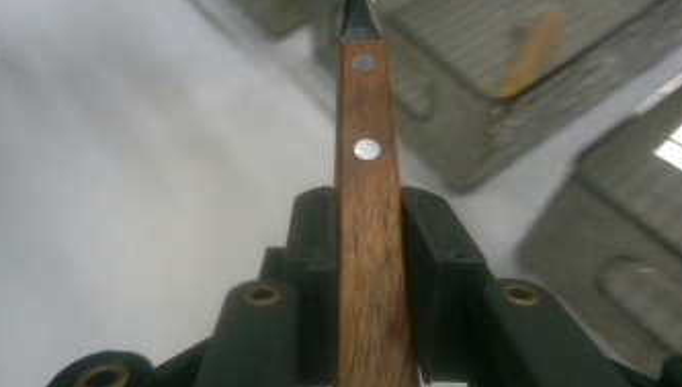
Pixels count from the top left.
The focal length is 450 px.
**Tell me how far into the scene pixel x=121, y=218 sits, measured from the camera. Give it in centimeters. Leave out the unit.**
24.4

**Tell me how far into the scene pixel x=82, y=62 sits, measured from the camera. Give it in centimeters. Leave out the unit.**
31.3

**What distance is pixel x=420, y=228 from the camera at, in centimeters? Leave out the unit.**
8.1

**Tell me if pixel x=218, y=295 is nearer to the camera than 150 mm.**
No

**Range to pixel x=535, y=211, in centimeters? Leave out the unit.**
24.4

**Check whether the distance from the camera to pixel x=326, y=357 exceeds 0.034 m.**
Yes

